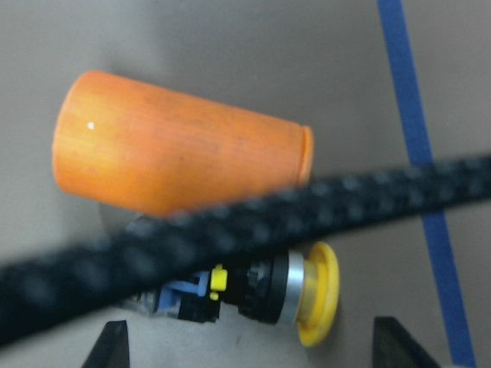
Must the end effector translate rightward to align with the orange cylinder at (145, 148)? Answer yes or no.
No

